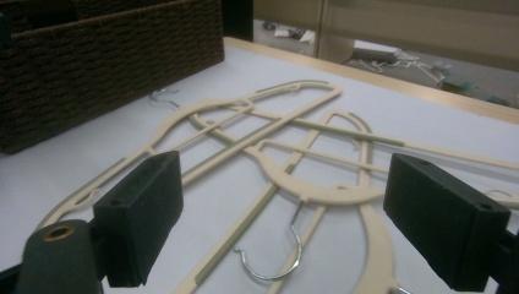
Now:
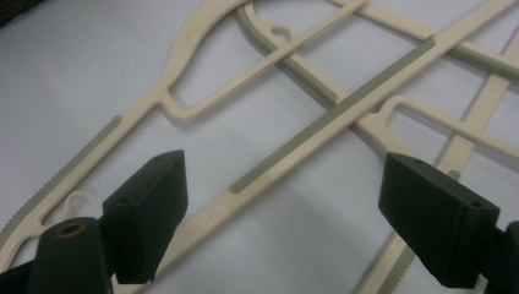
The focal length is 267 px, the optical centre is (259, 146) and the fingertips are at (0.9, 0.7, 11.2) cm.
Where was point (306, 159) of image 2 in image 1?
[216, 166]
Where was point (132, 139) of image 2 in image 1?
[130, 166]
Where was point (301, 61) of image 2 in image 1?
[219, 131]
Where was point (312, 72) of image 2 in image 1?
[224, 134]
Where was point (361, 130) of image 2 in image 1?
[246, 153]
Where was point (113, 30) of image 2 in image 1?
[124, 128]
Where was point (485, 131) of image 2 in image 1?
[308, 149]
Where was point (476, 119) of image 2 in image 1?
[304, 145]
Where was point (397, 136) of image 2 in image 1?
[266, 156]
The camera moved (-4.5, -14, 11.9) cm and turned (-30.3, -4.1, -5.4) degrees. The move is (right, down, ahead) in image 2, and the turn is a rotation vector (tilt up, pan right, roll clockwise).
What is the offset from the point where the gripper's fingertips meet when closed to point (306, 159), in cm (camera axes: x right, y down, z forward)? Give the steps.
In image 1: (216, 166)
Lens distortion: small
With the camera's turn undone = (216, 166) rotated by (30.3, 4.1, 5.4) degrees = (238, 12)
Disparity in y = 12 - 159 = -147 px
Pixels from centre = 12 - 146 = -134 px
Depth = (focal length × move down - pixels from centre × move ahead) / disparity = (267 × (-14) - (-134) × 11.9) / (-147) = (-3738 - (-1594.6)) / (-147) = -2143.4 / (-147) = 14.6 cm
Right of the camera = (x - centre x) × depth / focal length = (306 - 259) × 14.6 / 267 = 2.6 cm
Down from the camera = (y - centre y) × depth / focal length = (159 - 146) × 14.6 / 267 = 0.7 cm
Offset = (right, down, depth) - fingertips = (2.6, 0.7, 14.6) - (0.9, 0.7, 11.2) = (1.7, 0.0, 3.4) cm
Between the fingers? no
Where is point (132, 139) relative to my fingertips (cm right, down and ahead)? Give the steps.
In image 1: (130, 166)
Lens distortion: small
With the camera's turn undone = (130, 166) rotated by (30.3, 4.1, 5.4) degrees = (145, 4)
Disparity in y = 4 - 139 = -135 px
Pixels from centre = 4 - 146 = -142 px
Depth = (focal length × move down - pixels from centre × move ahead) / disparity = (267 × (-14) - (-142) × 11.9) / (-135) = (-3738 - (-1689.8)) / (-135) = -2048.2 / (-135) = 15.2 cm
Right of the camera = (x - centre x) × depth / focal length = (132 - 259) × 15.2 / 267 = -7.2 cm
Down from the camera = (y - centre y) × depth / focal length = (139 - 146) × 15.2 / 267 = -0.4 cm
Offset = (right, down, depth) - fingertips = (-7.2, -0.4, 15.2) - (0.9, 0.7, 11.2) = (-8.1, -1.1, 4.0) cm
Between the fingers? no
